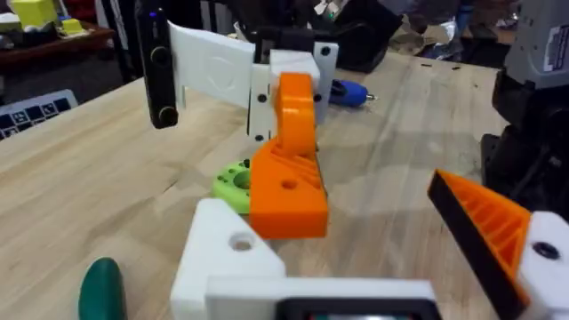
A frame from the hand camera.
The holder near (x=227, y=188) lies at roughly 40.3cm from the camera.
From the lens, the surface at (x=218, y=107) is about 62.6cm away.
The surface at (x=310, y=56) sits 24.0cm from the camera.
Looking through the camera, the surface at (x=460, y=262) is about 34.6cm away.
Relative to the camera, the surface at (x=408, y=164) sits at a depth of 48.6cm.
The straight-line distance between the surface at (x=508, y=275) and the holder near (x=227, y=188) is 31.5cm.
